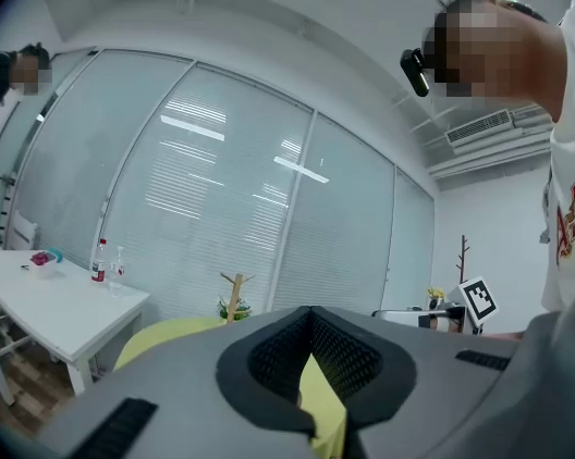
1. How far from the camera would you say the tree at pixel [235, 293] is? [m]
0.49 meters
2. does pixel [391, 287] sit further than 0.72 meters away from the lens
yes
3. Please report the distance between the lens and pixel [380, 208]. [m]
1.42 meters
